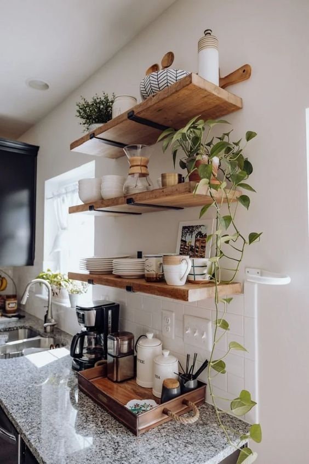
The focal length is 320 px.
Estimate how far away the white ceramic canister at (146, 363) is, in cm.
130.8
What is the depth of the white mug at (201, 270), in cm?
107.3
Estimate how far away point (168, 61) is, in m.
1.40
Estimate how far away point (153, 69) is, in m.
1.44
